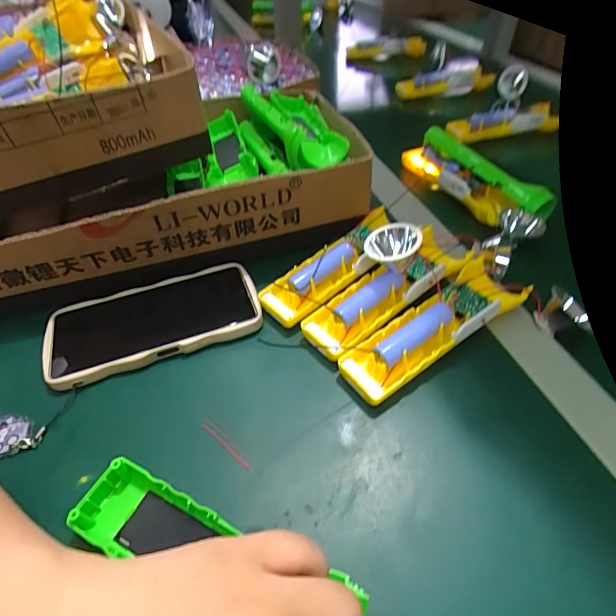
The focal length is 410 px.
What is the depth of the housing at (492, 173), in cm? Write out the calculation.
Edges: (423, 135), (553, 209)
True span ≈ 16.2 cm
Span in pixels = √((553 - 423)² + (209 - 135)²) = 150 px
Distance from the camera = focal length × true span / span in pixels = 410 × 16.2 / 150 = 44.3 cm
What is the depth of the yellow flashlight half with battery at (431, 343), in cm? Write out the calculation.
Edges: (366, 401), (531, 285)
True span ≈ 15.3 cm
Span in pixels = √((531 - 366)² + (401 - 285)²) = 202 px
Distance from the camera = focal length × true span / span in pixels = 410 × 15.3 / 202 = 31.1 cm
